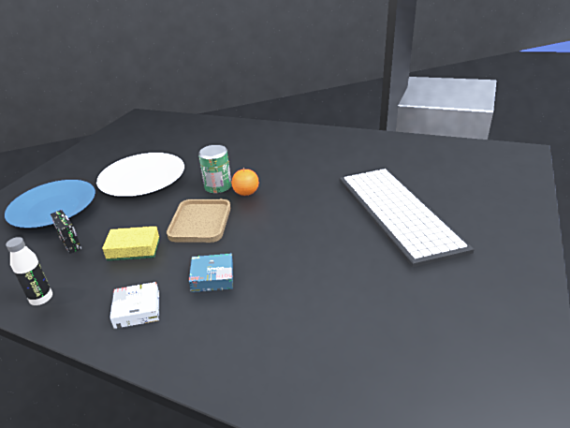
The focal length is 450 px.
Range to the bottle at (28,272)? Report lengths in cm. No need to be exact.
~81 centimeters
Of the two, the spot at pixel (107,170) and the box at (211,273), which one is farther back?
the spot at pixel (107,170)
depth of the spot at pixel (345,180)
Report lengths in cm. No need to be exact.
~117 centimeters
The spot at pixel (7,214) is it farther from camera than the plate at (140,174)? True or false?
false
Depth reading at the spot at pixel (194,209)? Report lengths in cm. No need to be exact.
~111 centimeters
